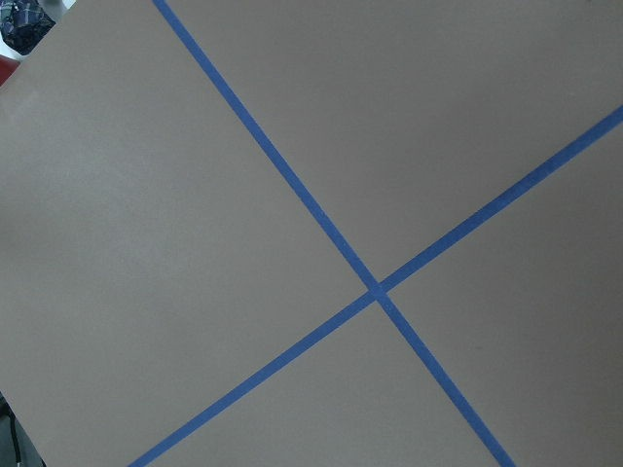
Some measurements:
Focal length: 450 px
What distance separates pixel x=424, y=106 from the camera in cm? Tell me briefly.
Roughly 36.1 centimeters from the viewpoint.
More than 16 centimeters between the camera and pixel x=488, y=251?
yes
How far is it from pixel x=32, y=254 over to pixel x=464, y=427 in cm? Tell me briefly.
Just about 44.7 centimeters.
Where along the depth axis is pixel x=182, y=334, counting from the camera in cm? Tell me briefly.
42.7 centimeters.
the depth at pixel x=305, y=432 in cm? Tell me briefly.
The camera is 39.9 centimeters from pixel x=305, y=432.
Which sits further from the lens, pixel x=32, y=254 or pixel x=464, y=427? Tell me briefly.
Pixel x=32, y=254 is more distant.
